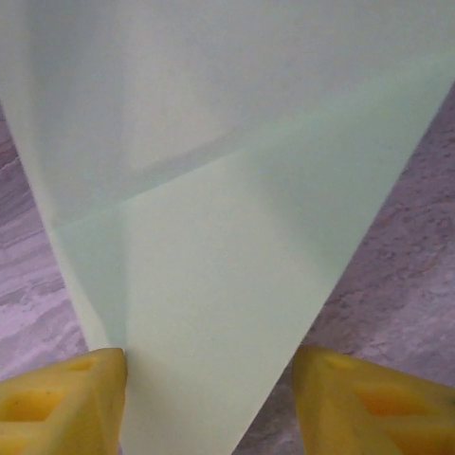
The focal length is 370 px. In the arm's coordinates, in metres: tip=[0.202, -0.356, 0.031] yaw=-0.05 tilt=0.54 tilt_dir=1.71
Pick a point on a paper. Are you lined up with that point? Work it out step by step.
Paper: at (214, 149)
Where the gripper would land: (211, 356)
Offset right in the image ≈ 0.001 m
Offset up in the image ≈ 0.059 m
Image right, in the arm's axes = (cos(yaw), sin(yaw)) = (cos(-0.05), sin(-0.05)) = (0.999, -0.050)
Image up, in the arm's axes = (-sin(yaw), cos(yaw)) = (0.050, 0.999)
Move = offset right * image right + offset up * image up = 0.001 * (0.999, -0.050) + 0.059 * (0.050, 0.999) = (0.004, 0.059) m
New position = tip + move = (0.202, -0.356) + (0.004, 0.059) = (0.206, -0.297) m
Length of the move = sqrt(0.004^2 + 0.059^2) = 0.059 m
Lined up (within 0.02 m)? 0.059 >= 0.02, so no
